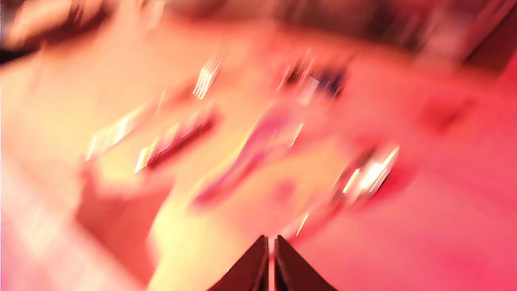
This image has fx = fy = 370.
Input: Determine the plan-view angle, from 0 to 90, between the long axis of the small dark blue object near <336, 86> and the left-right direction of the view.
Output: around 62 degrees
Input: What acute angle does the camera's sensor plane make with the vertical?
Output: around 44 degrees
